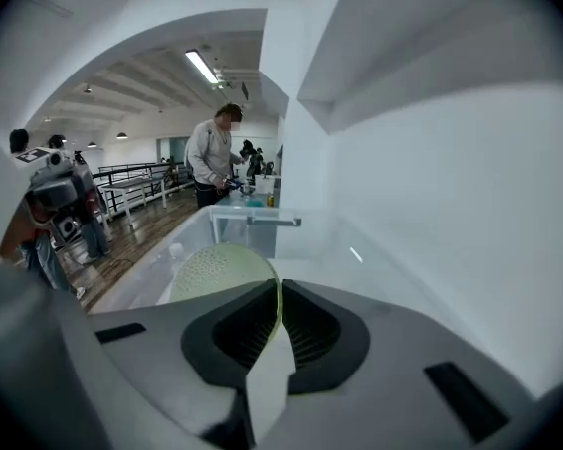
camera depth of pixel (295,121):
568 mm
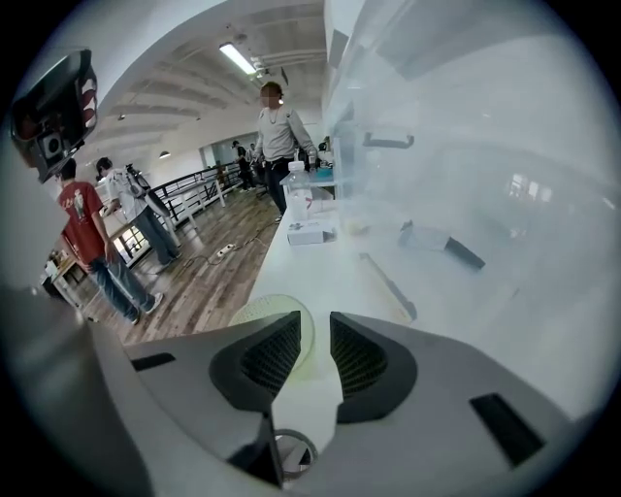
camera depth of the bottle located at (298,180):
352 mm
